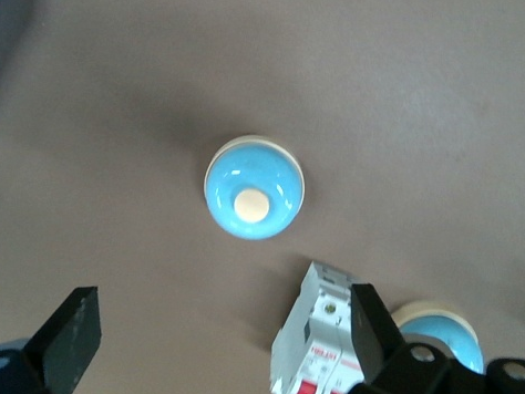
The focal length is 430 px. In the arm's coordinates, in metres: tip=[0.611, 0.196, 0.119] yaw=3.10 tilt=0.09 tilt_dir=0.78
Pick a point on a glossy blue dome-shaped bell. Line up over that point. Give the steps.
Glossy blue dome-shaped bell: pixel (254, 185)
Spot straight below the gripper: (241, 216)
Gap right in the image: about 0.007 m
Gap up in the image: about 0.017 m
Image right, in the arm's axes = (cos(yaw), sin(yaw)) = (cos(3.10), sin(3.10)) = (-0.999, 0.042)
Image up, in the arm's axes = (-sin(yaw), cos(yaw)) = (-0.042, -0.999)
Move = gap right * image right + gap up * image up = 0.007 * (-0.999, 0.042) + 0.017 * (-0.042, -0.999) = (-0.008, -0.017) m
New position = tip + move = (0.611, 0.196) + (-0.008, -0.017) = (0.603, 0.179) m
Distance to move = sqrt((-0.008)^2 + (-0.017)^2) = 0.019 m
Lined up before the move (within 0.02 m)? 0.019 < 0.02, so yes
